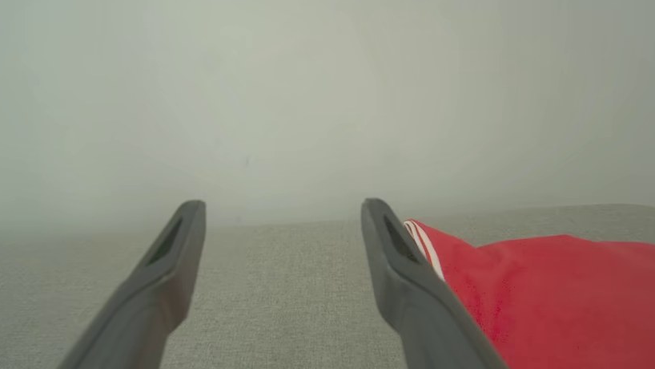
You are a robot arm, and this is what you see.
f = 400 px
the point at (30, 344) to the folded garment at (618, 330) dist (metres) = 0.355
distance from the point at (58, 338) to the point at (191, 70) (metres) = 0.292
lens-to-point at (50, 203) distance (metres) = 0.513
distance from the point at (484, 53) to the point at (271, 253) (metres) = 0.305
